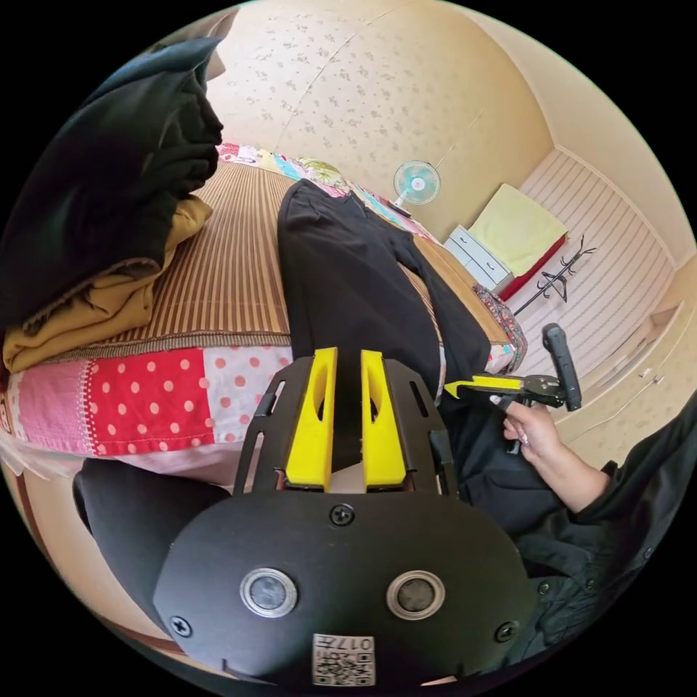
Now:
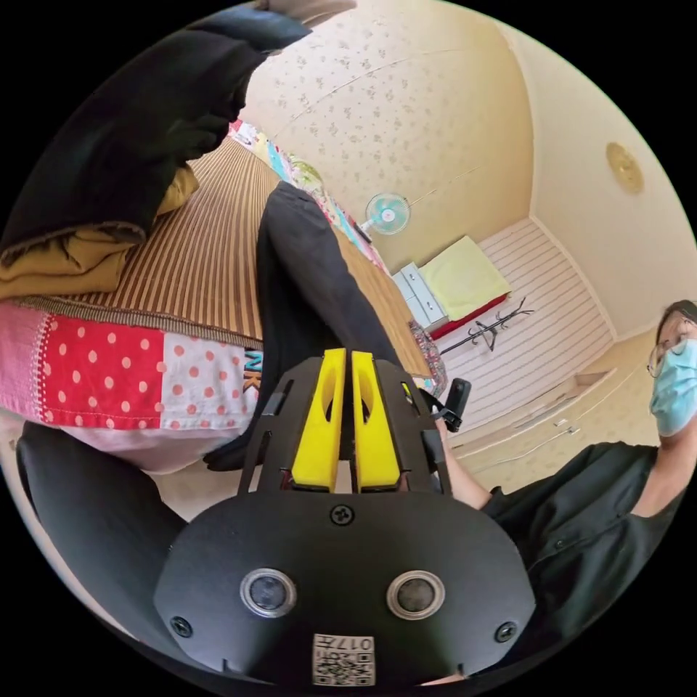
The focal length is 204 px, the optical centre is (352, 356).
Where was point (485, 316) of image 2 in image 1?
[550, 265]
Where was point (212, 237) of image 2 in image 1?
[238, 250]
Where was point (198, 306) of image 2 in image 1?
[235, 316]
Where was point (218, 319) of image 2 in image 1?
[258, 323]
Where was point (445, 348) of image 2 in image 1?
[518, 308]
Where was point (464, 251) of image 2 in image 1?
[508, 200]
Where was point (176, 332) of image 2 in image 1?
[215, 345]
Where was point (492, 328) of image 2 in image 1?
[560, 276]
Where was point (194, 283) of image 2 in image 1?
[227, 296]
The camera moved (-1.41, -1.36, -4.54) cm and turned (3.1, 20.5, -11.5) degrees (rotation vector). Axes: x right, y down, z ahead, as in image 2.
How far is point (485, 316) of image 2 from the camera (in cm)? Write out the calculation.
In image 1: (550, 265)
Lens distortion: too large to triangulate
Depth ≈ 294.4 cm
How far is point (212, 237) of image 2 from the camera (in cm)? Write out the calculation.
In image 1: (238, 250)
Lens distortion: too large to triangulate
Depth ≈ 30.2 cm
